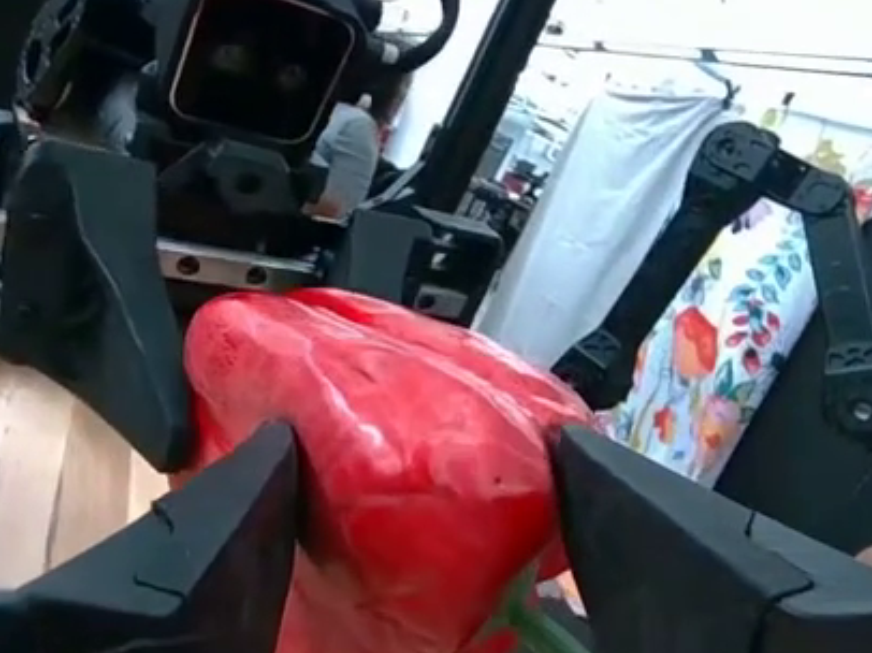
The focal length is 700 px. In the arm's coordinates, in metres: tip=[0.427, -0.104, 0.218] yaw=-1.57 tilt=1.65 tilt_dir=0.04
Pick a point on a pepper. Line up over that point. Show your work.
Pepper: pixel (394, 460)
Where the gripper would land: (440, 457)
Gap right in the picture ~ -0.009 m
Gap up in the picture ~ -0.014 m
Picture right, in the arm's axes = (cos(yaw), sin(yaw)) = (cos(-1.57), sin(-1.57)) = (0.001, -1.000)
Picture up, in the arm's axes = (-sin(yaw), cos(yaw)) = (1.000, 0.001)
Move = gap right * picture right + gap up * picture up = -0.009 * (0.001, -1.000) + (-0.014) * (1.000, 0.001) = (-0.014, 0.009) m
New position = tip + move = (0.427, -0.104) + (-0.014, 0.009) = (0.413, -0.095) m
Length of the move = sqrt((-0.014)**2 + 0.009**2) = 0.017 m
Lined up already (within 0.02 m)? 0.017 < 0.02, so yes
